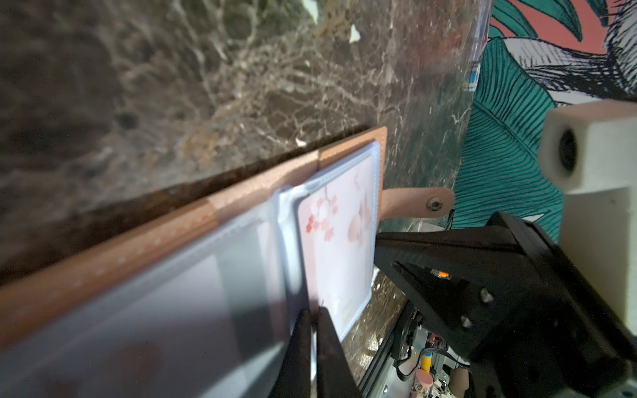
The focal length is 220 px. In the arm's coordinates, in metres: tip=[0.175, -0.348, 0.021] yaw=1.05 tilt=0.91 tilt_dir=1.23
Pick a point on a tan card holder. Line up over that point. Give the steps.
Tan card holder: at (173, 234)
Spot straight below the gripper: (293, 310)
Offset right in the picture: about -0.042 m
Offset up in the picture: about 0.055 m
Picture right, in the arm's axes = (cos(yaw), sin(yaw)) = (cos(1.05), sin(1.05)) = (0.498, 0.867)
Picture up, in the arm's axes = (-sin(yaw), cos(yaw)) = (-0.867, 0.498)
Move = offset right * picture right + offset up * picture up = -0.042 * (0.498, 0.867) + 0.055 * (-0.867, 0.498) = (-0.069, -0.009) m
Target = tip + move = (0.175, -0.348) + (-0.069, -0.009) = (0.106, -0.357) m
Length of the move = sqrt((-0.069)^2 + (-0.009)^2) = 0.070 m
Lined up to begin with (within 0.02 m)? 0.070 >= 0.02, so no
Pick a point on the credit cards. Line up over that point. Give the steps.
Credit cards: at (341, 241)
Spot straight below the gripper: (293, 310)
Offset right in the picture: about 0.020 m
Offset up in the picture: about 0.027 m
Picture right, in the arm's axes = (cos(yaw), sin(yaw)) = (cos(1.05), sin(1.05)) = (0.498, 0.867)
Picture up, in the arm's axes = (-sin(yaw), cos(yaw)) = (-0.867, 0.498)
Move = offset right * picture right + offset up * picture up = 0.020 * (0.498, 0.867) + 0.027 * (-0.867, 0.498) = (-0.013, 0.031) m
Target = tip + move = (0.175, -0.348) + (-0.013, 0.031) = (0.162, -0.317) m
Length of the move = sqrt((-0.013)^2 + 0.031^2) = 0.034 m
Lined up to begin with (within 0.02 m)? 0.034 >= 0.02, so no
